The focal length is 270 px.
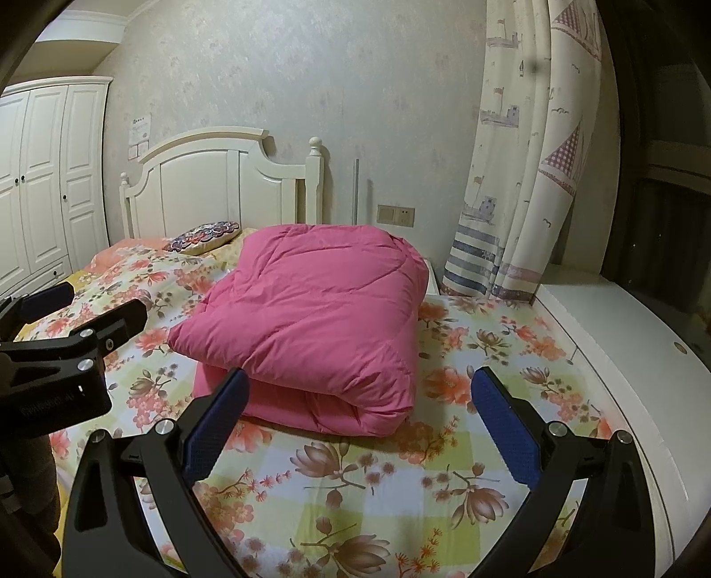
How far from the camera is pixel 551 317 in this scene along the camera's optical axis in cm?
47.2

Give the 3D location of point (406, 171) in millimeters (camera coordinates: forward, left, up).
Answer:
(1105, -217, 539)

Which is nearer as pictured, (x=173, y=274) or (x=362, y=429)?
(x=362, y=429)

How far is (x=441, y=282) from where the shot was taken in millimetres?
1267

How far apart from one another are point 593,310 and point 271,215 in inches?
51.93

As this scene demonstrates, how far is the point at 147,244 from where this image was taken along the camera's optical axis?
1311 mm

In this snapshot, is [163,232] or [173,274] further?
[163,232]

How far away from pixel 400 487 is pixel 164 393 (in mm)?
341

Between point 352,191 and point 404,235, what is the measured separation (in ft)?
1.02

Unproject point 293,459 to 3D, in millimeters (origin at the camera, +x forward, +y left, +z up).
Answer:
(254, 69, -178)

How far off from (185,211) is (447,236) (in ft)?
4.75

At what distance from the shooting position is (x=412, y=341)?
28.6 centimetres

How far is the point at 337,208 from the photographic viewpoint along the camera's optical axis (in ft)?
4.04

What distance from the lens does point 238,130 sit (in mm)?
1078

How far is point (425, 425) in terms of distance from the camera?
30.3cm

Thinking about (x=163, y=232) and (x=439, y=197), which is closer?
(x=439, y=197)

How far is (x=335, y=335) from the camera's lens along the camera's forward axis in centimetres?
25.2

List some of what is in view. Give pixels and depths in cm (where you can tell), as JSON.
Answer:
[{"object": "floral bedspread", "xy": [356, 480], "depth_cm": 23.7}, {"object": "pink padded garment", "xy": [311, 320], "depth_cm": 25.9}, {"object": "white ledge", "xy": [622, 338]}]
